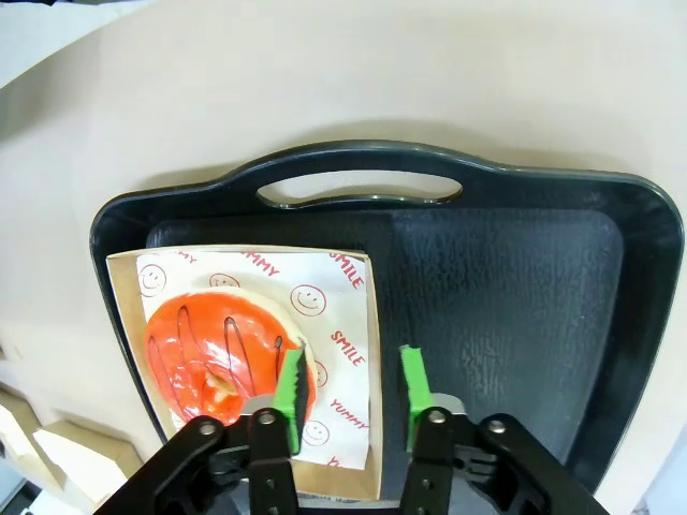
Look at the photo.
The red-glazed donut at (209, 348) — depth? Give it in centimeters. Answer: Around 16.3 cm.
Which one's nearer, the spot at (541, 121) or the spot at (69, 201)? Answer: I'd say the spot at (541, 121).
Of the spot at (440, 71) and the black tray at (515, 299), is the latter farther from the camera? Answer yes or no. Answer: Yes.
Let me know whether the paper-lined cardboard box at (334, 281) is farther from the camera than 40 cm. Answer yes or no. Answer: No.
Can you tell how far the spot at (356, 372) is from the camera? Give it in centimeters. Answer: It's 18.2 cm away.
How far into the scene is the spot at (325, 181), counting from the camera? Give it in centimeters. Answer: 16.5 cm.
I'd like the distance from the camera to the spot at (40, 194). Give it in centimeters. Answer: Roughly 20.0 cm.
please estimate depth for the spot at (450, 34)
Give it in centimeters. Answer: I'd say 13.5 cm.
